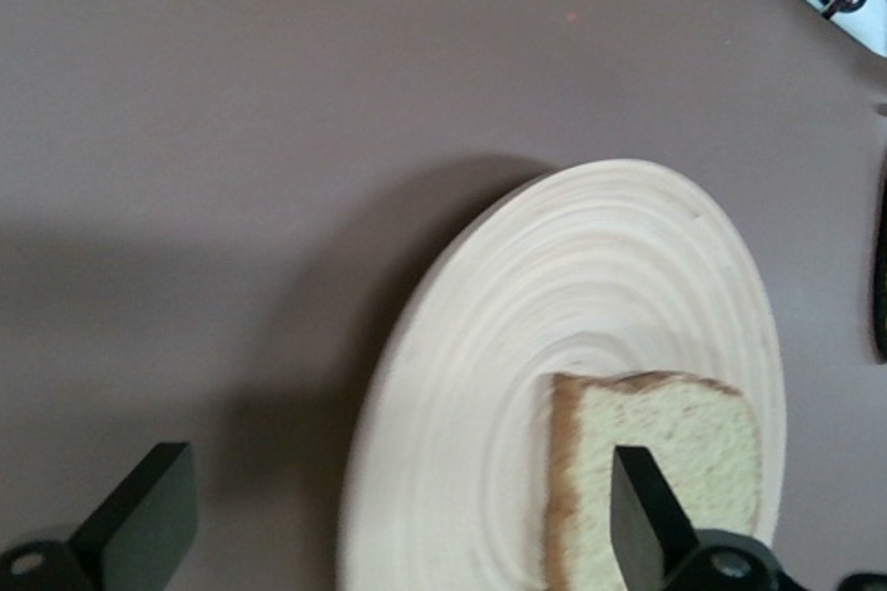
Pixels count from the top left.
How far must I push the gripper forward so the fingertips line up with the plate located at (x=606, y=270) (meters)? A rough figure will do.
around 0.20 m

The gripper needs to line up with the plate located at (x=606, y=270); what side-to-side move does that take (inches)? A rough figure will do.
right by 4 in

